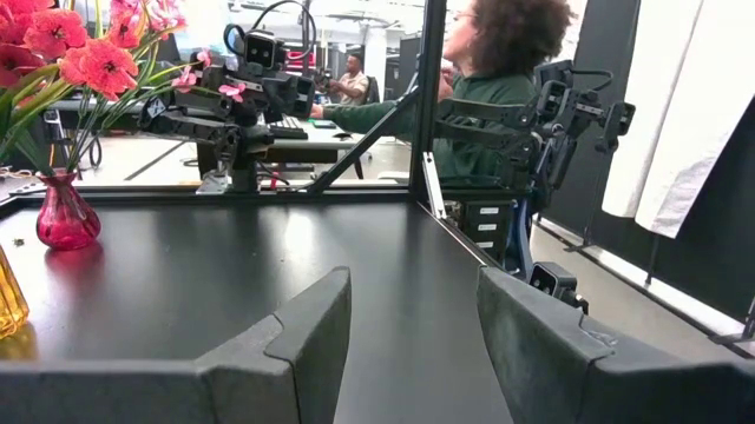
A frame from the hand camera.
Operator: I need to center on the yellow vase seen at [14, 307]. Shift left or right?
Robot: Left
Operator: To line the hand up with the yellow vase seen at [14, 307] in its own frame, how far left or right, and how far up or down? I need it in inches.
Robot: Left 13.5 inches, down 5.5 inches
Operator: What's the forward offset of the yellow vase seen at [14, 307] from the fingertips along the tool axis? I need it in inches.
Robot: 7.7 inches
